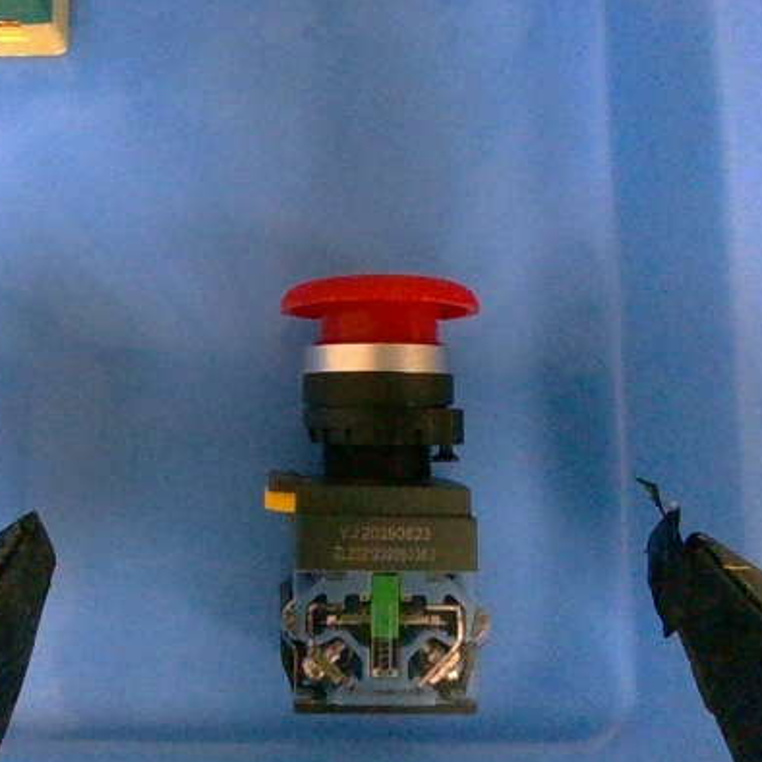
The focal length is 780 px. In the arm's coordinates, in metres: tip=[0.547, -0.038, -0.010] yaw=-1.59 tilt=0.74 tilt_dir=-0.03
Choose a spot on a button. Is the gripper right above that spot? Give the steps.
Button: at (378, 488)
Spot straight below the gripper: (325, 527)
Gap right in the image ≈ 0.009 m
Gap up in the image ≈ 0.007 m
Image right, in the arm's axes = (cos(yaw), sin(yaw)) = (cos(-1.59), sin(-1.59)) = (-0.019, -1.000)
Image up, in the arm's axes = (-sin(yaw), cos(yaw)) = (1.000, -0.019)
Move = gap right × image right + gap up × image up = 0.009 × (-0.019, -1.000) + 0.007 × (1.000, -0.019) = (0.007, -0.009) m
New position = tip + move = (0.547, -0.038) + (0.007, -0.009) = (0.554, -0.047) m
Distance to move = √(0.007² + (-0.009)²) = 0.011 m
Lined up (within 0.02 m)? 0.011 < 0.02, so yes
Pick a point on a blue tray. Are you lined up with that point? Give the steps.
Blue tray: at (49, 372)
Spot straight below the gripper: (325, 527)
Gap right in the image ≈ -0.059 m
Gap up in the image ≈ 0.033 m
Image right, in the arm's axes = (cos(yaw), sin(yaw)) = (cos(-1.59), sin(-1.59)) = (-0.019, -1.000)
Image up, in the arm's axes = (-sin(yaw), cos(yaw)) = (1.000, -0.019)
Move = gap right × image right + gap up × image up = -0.059 × (-0.019, -1.000) + 0.033 × (1.000, -0.019) = (0.034, 0.058) m
New position = tip + move = (0.547, -0.038) + (0.034, 0.058) = (0.581, 0.020) m
Distance to move = √(0.034² + 0.058²) = 0.067 m
Lined up (within 0.02 m)? 0.067 ≥ 0.02, so no
